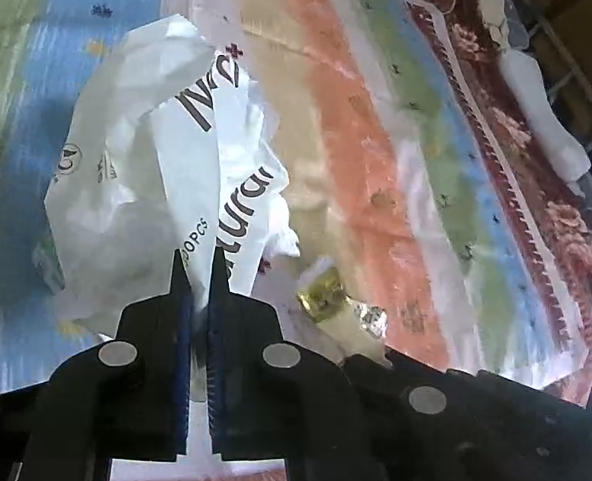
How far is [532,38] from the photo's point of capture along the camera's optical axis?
3.906 feet

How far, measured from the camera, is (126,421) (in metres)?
0.07

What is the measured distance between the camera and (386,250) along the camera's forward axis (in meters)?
0.49

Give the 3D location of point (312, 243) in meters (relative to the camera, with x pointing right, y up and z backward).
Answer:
(0.014, -0.003, -0.411)

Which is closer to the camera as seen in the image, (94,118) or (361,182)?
(94,118)

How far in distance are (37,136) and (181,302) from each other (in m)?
0.25

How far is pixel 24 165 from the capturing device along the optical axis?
26.9 centimetres

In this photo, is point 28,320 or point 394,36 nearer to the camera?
point 28,320

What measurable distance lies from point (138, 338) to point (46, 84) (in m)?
0.30

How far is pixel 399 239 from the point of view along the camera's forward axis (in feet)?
1.68

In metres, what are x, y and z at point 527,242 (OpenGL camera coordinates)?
(0.402, -0.019, -0.743)

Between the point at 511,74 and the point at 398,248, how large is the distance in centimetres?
88.0

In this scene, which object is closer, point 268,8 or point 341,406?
point 341,406

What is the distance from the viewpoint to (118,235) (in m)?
0.12

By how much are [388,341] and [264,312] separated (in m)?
0.35

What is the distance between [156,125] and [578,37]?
4.464ft

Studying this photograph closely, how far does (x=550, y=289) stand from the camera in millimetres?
710

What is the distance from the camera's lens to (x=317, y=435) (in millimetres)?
69

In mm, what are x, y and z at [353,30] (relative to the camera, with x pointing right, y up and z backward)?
(103, 329, -695)

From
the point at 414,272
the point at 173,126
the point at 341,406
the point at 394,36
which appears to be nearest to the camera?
the point at 341,406

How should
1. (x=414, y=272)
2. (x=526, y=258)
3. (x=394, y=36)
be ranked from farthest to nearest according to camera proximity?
1. (x=394, y=36)
2. (x=526, y=258)
3. (x=414, y=272)

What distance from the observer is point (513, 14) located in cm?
119.2

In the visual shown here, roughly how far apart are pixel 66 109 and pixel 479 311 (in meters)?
0.51
